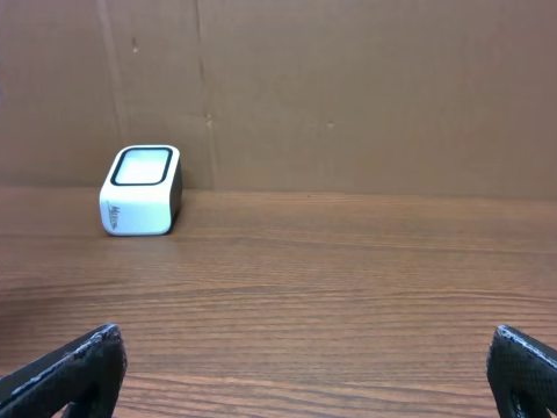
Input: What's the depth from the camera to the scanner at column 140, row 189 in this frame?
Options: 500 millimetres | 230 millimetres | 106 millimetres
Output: 500 millimetres
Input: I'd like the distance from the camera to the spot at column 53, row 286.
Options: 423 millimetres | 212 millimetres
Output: 423 millimetres
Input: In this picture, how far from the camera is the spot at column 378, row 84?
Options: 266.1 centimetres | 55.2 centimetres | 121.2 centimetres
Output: 55.2 centimetres
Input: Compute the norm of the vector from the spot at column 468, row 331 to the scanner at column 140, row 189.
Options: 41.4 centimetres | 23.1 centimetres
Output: 41.4 centimetres
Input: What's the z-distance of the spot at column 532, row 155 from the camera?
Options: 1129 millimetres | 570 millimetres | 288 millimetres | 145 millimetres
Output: 570 millimetres
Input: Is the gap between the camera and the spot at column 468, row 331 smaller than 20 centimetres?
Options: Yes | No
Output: No
